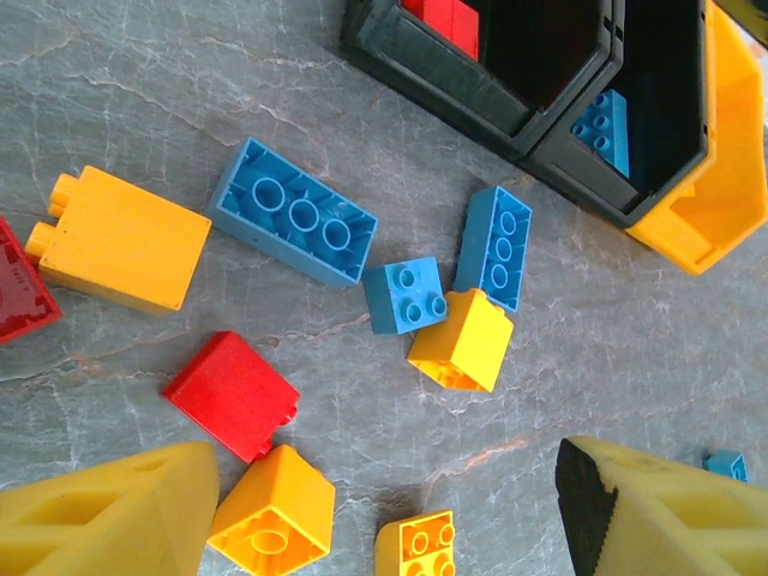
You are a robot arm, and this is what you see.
1. width of the small blue brick at (407, 294)?
Approx. 1.4 inches.
2. Estimate how far from the lens the large orange-yellow block at (121, 240) is.
Approx. 5.4 inches.
3. Across, is the long blue brick at (294, 227) bigger than 3.4 inches?
No.
4. Estimate how far from the lens the red block at (231, 394) is.
Approx. 6.6 inches.
5. What's the z-distance of the grey table at (181, 72) from the camera?
Approx. 7.3 inches.
